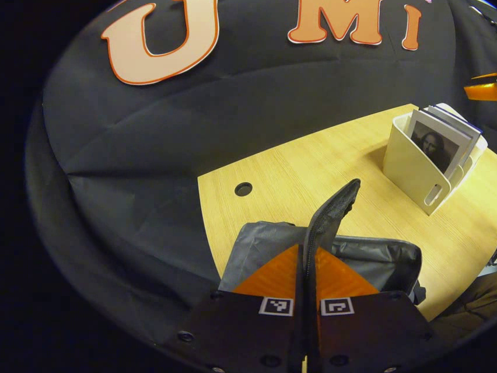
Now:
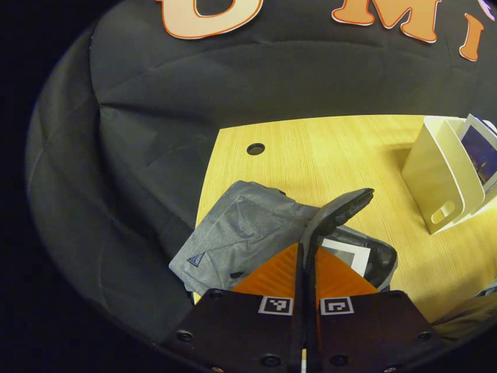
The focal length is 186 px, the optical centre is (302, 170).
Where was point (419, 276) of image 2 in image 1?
[433, 254]
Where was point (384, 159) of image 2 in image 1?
[364, 164]
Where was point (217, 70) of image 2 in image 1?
[183, 115]
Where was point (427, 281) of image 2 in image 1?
[444, 253]
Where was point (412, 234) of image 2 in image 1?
[414, 221]
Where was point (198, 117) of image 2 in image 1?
[172, 169]
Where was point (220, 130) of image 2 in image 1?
[198, 178]
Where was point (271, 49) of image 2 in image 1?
[233, 84]
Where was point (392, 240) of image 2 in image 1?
[399, 231]
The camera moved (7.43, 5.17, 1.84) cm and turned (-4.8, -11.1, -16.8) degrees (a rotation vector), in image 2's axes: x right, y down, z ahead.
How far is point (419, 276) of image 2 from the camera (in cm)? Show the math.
Same point in image 1: (433, 254)
Lens distortion: too large to triangulate
Depth by eye ≈ 29.9 cm
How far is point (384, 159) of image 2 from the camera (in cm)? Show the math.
Same point in image 1: (364, 164)
Lens distortion: too large to triangulate
Depth by eye ≈ 55.7 cm
